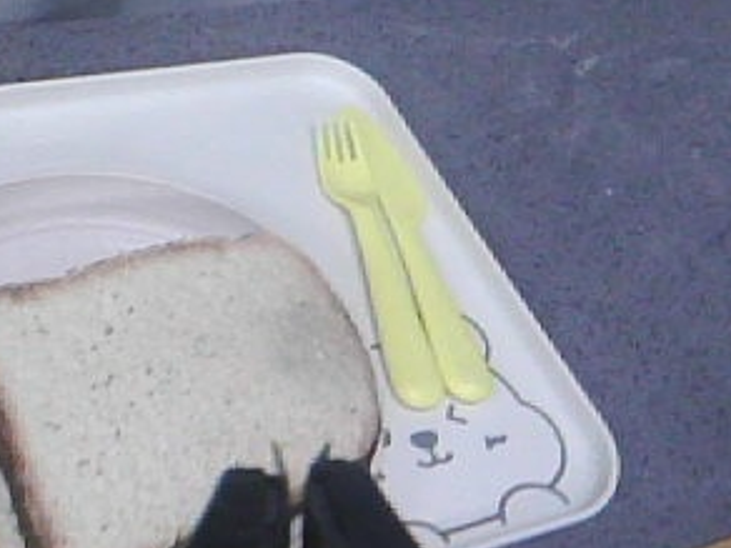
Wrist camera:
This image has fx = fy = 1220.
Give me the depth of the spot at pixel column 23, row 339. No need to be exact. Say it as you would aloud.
fifteen inches

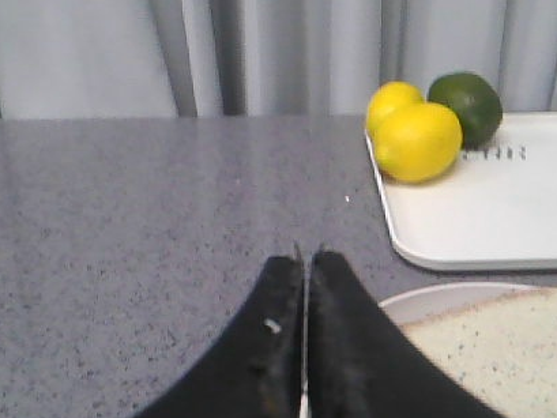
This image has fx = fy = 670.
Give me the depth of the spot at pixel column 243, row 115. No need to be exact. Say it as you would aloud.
thirty-one inches

